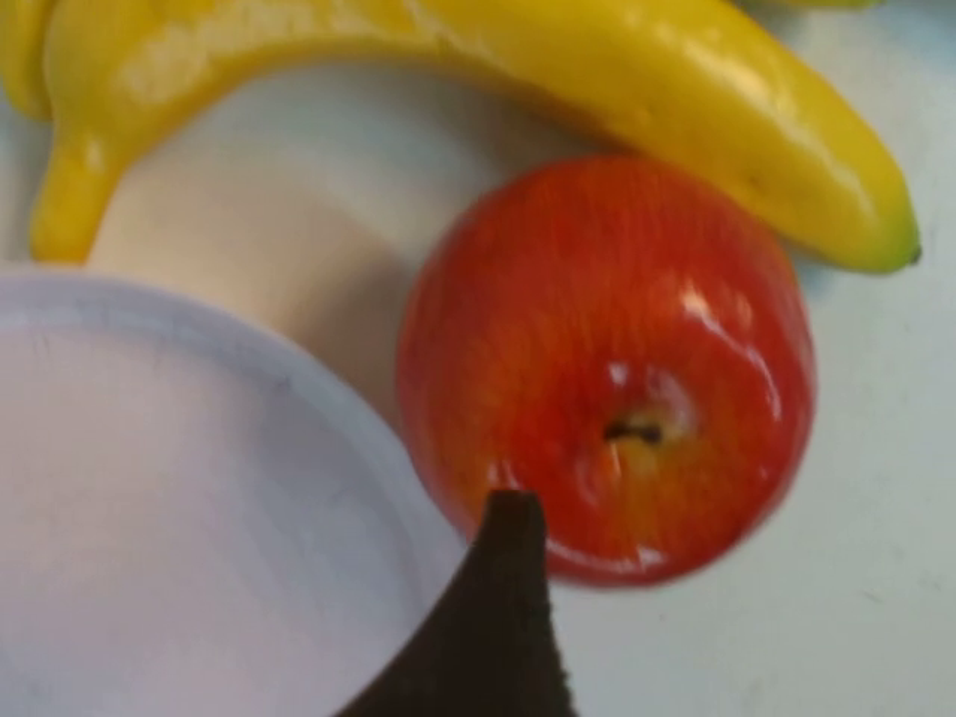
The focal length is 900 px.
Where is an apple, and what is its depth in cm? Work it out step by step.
Location: (605, 344)
Endpoints: (416, 280), (800, 458)
Size in the image = sqrt((800 - 416)^2 + (458 - 280)^2) = 423 px
Real size: about 7.6 cm
Depth = focal length * real size / size in the image = 900 * 7.6 / 423 = 16.2 cm
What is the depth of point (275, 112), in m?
0.204
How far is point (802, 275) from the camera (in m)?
0.216
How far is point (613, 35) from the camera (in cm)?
16.7
